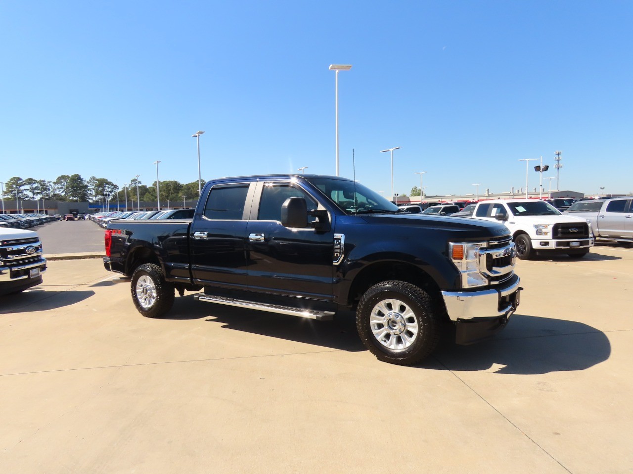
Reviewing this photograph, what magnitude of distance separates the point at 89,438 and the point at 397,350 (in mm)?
2713

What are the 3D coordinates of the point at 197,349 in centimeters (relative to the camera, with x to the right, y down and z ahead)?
(-136, 129, 480)

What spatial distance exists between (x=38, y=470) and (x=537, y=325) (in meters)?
5.36

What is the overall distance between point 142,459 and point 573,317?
18.2 feet

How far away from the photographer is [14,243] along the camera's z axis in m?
7.27

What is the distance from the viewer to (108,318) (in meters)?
6.30

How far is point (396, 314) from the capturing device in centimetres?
414

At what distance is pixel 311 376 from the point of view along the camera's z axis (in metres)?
3.99

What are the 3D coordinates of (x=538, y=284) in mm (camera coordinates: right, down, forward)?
(4267, 918, 8070)

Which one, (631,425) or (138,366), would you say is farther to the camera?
(138,366)

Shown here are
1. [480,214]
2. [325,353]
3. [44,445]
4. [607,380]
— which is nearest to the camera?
[44,445]

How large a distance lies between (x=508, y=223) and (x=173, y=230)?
33.3 feet

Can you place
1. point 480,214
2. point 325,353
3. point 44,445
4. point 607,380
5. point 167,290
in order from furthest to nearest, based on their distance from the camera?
point 480,214, point 167,290, point 325,353, point 607,380, point 44,445

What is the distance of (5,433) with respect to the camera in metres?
3.08

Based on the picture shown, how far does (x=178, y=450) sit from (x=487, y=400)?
7.93 ft

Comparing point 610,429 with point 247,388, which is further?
point 247,388

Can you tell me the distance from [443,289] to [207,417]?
7.67 ft

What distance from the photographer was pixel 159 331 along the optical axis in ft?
18.3

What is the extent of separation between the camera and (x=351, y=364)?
4277mm

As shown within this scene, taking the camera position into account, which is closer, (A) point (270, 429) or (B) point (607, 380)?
(A) point (270, 429)

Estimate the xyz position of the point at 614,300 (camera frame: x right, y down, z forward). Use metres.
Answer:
(4.67, 1.00, 6.57)

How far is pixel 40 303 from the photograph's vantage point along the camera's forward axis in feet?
24.3

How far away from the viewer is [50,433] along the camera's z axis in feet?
10.1
